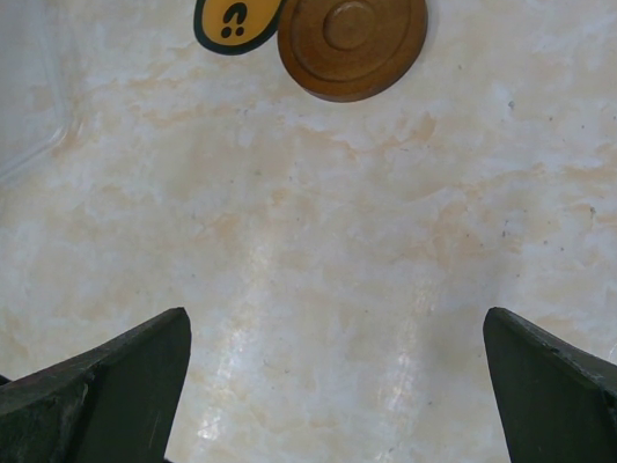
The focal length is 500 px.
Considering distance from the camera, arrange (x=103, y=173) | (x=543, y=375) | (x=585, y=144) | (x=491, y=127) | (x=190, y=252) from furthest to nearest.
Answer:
(x=103, y=173) → (x=190, y=252) → (x=491, y=127) → (x=585, y=144) → (x=543, y=375)

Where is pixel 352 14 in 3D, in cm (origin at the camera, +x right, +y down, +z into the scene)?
(3.2, -15.5, 36.0)

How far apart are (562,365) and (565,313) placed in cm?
21.6

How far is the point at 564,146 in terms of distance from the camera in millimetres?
297

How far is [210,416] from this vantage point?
36.2 cm

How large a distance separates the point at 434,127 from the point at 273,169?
0.391 ft

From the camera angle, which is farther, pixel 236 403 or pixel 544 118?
pixel 236 403

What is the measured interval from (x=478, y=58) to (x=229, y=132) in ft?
0.619

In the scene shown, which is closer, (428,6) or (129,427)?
(129,427)

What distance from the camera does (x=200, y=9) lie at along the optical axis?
42.1 cm

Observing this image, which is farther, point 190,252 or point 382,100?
point 190,252

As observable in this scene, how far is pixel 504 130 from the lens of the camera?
1.024 feet

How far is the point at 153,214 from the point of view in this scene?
16.08 inches

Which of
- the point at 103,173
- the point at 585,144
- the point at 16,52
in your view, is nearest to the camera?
the point at 585,144

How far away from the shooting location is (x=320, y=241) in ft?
1.147

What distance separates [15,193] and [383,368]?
0.367 metres

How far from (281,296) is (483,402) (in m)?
0.150

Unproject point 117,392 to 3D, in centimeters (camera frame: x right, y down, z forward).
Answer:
(-3.8, 3.2, 10.2)

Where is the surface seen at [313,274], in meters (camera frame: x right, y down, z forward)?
(0.004, 0.030, 0.348)

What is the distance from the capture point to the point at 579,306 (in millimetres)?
280

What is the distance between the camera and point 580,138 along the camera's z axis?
29.4cm

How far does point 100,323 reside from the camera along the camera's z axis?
412 millimetres

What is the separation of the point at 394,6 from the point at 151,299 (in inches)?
11.03
